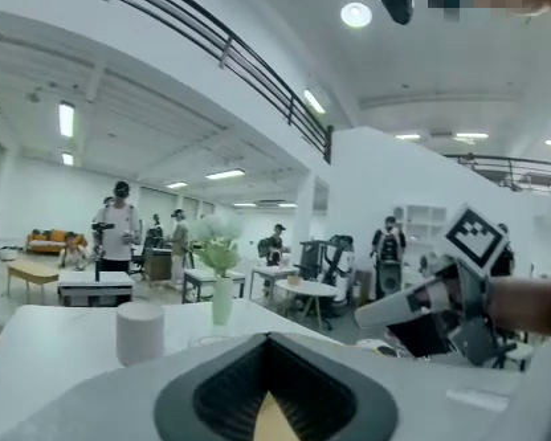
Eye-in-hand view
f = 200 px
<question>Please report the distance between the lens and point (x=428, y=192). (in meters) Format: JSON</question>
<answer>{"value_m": 3.093}</answer>
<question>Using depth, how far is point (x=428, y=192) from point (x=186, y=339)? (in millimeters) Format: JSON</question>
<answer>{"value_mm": 4056}</answer>
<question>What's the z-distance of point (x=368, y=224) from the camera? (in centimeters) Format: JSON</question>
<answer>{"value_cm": 364.2}</answer>
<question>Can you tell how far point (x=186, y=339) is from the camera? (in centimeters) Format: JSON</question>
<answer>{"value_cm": 35.2}</answer>
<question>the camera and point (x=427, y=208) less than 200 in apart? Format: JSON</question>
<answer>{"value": true}</answer>
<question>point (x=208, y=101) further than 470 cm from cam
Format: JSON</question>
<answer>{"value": false}</answer>
